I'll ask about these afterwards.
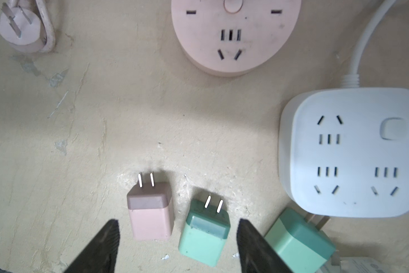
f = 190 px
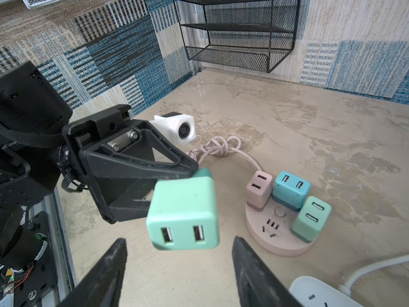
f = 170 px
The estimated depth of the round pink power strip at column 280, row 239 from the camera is 0.243 m.
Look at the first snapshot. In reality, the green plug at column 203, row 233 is 0.041 m wide.
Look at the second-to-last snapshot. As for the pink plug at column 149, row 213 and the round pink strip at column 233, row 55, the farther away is the pink plug.
